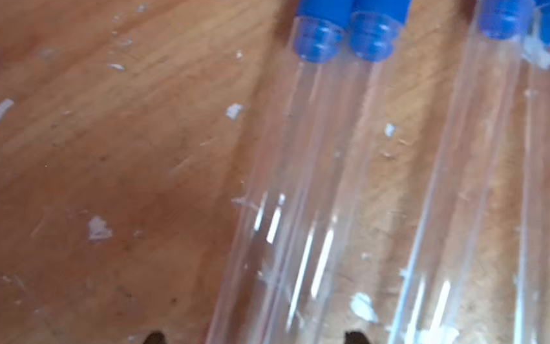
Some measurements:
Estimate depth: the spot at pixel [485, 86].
5.2 inches
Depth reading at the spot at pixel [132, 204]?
5.0 inches
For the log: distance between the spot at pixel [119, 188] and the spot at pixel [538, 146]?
5.0 inches
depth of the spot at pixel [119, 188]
5.0 inches
